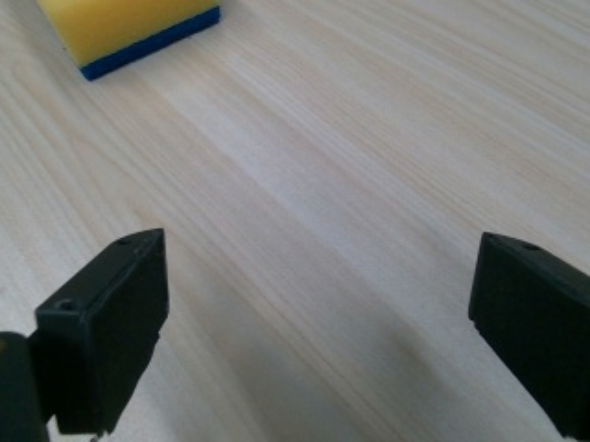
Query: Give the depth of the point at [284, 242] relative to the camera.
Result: 0.140 m
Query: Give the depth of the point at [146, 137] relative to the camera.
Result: 0.159 m
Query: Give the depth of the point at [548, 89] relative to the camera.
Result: 0.171 m
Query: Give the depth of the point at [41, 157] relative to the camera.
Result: 0.154 m
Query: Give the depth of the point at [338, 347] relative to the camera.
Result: 0.125 m
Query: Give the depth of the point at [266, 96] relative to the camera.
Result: 0.169 m
